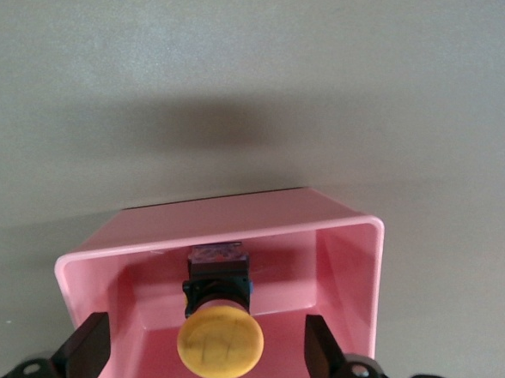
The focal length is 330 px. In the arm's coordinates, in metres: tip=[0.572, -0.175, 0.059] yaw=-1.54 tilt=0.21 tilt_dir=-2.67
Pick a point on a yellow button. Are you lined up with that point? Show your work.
Yellow button: at (221, 340)
Where the gripper would land: (210, 322)
Gap right in the picture ≈ 0.004 m
Gap up in the picture ≈ 0.005 m, after correcting for the viewing angle (in raw pixels, the point is below the landing spot)
Picture right, in the arm's axes = (cos(yaw), sin(yaw)) = (cos(-1.54), sin(-1.54)) = (0.031, -1.000)
Picture up, in the arm's axes = (-sin(yaw), cos(yaw)) = (1.000, 0.031)
Move = gap right × picture right + gap up × picture up = 0.004 × (0.031, -1.000) + 0.005 × (1.000, 0.031) = (0.005, -0.004) m
Goal = tip + move = (0.572, -0.175) + (0.005, -0.004) = (0.577, -0.179) m
Distance to move = √(0.005² + (-0.004)²) = 0.006 m
Lined up (within 0.02 m)? 0.006 < 0.02, so yes
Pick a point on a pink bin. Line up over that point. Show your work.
Pink bin: at (360, 252)
Where the gripper would land: (210, 322)
Gap right in the picture ≈ 0.076 m
Gap up in the picture ≈ 0.032 m
Picture right, in the arm's axes = (cos(yaw), sin(yaw)) = (cos(-1.54), sin(-1.54)) = (0.031, -1.000)
Picture up, in the arm's axes = (-sin(yaw), cos(yaw)) = (1.000, 0.031)
Move = gap right × picture right + gap up × picture up = 0.076 × (0.031, -1.000) + 0.032 × (1.000, 0.031) = (0.034, -0.075) m
Goal = tip + move = (0.572, -0.175) + (0.034, -0.075) = (0.606, -0.250) m
Distance to move = √(0.034² + (-0.075)²) = 0.082 m
Lined up before the move (within 0.02 m)? 0.082 ≥ 0.02, so no
